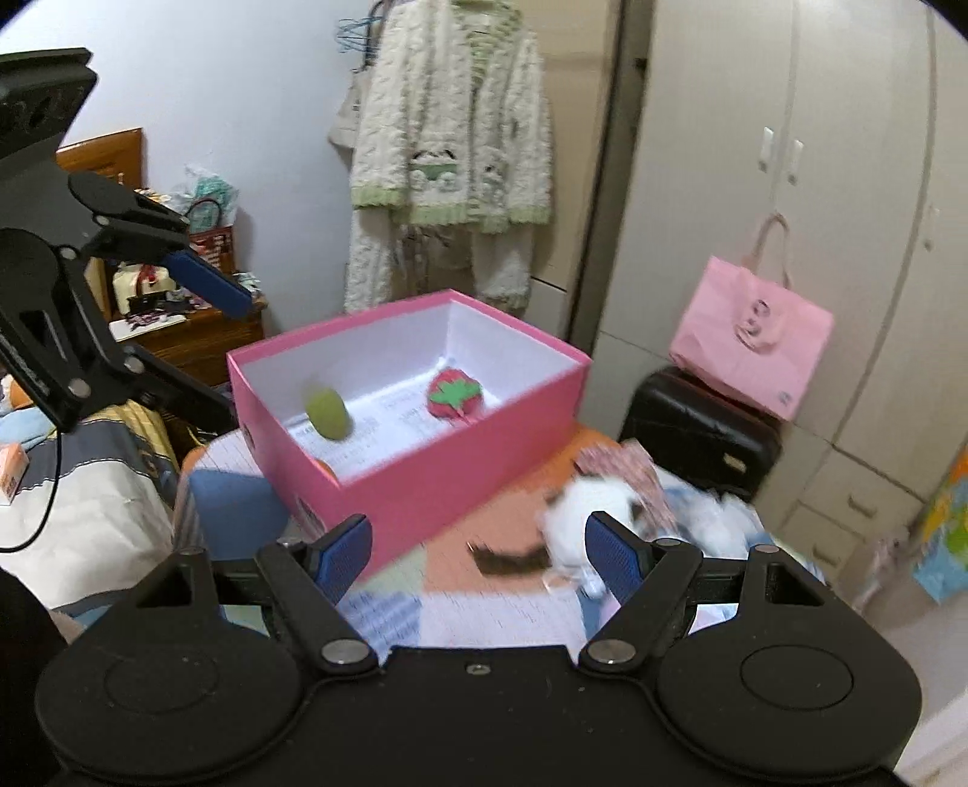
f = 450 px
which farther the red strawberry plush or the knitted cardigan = knitted cardigan
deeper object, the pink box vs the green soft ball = green soft ball
